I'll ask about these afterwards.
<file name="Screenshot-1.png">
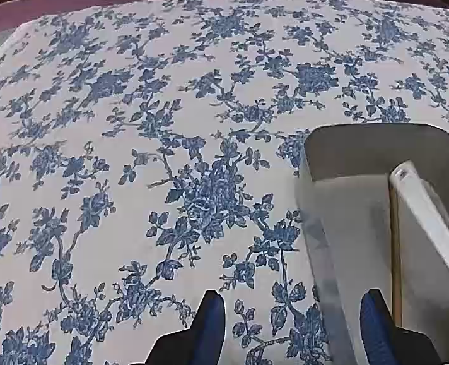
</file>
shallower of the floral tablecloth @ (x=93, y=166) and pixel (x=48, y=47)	floral tablecloth @ (x=93, y=166)
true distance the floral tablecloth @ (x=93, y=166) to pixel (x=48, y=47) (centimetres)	30.0
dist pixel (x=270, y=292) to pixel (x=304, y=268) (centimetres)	2.9
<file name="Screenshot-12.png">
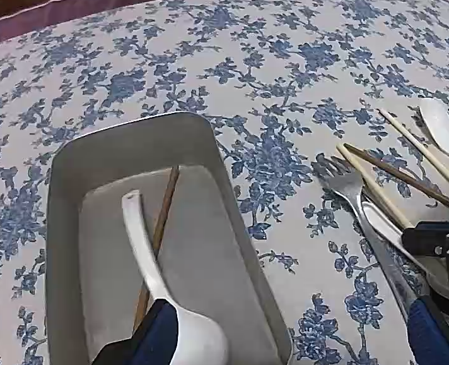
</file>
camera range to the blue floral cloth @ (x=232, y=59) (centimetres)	44.8
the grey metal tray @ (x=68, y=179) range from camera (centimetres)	28.3
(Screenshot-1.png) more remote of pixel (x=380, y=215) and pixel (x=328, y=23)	pixel (x=328, y=23)
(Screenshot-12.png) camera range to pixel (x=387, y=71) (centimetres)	41.7
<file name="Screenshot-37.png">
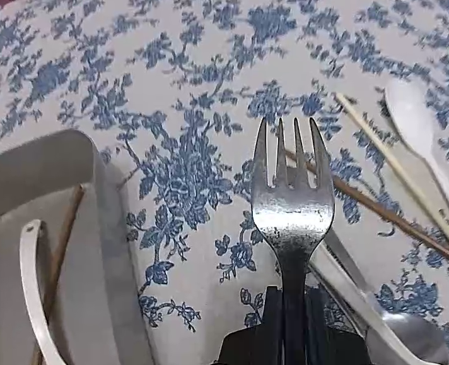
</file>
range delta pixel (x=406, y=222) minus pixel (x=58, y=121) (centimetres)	-9.8
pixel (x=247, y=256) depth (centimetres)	22.7
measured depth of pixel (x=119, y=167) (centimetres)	27.9
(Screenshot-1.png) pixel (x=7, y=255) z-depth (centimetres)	27.0
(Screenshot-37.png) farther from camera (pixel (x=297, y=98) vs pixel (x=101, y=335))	pixel (x=297, y=98)
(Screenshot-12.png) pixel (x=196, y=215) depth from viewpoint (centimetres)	29.1
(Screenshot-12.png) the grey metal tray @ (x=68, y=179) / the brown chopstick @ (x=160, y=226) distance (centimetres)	8.1
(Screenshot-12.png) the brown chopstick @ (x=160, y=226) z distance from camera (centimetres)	28.5
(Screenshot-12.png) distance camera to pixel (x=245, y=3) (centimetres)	57.5
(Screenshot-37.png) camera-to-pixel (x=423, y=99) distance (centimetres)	28.4
